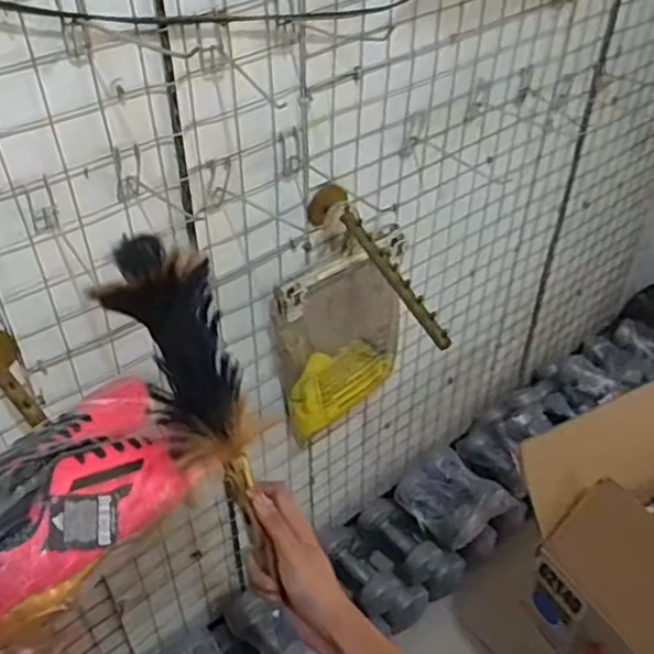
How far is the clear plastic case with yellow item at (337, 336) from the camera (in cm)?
114.0
